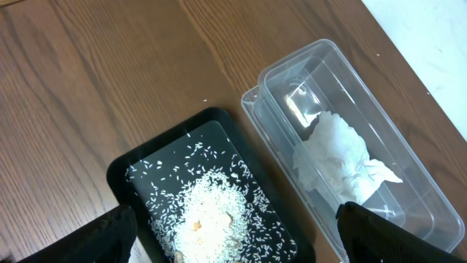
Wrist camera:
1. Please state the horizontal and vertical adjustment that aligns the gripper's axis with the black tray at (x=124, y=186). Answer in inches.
6.4 in left / 5.9 in down
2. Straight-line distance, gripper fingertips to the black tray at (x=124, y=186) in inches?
11.8 in
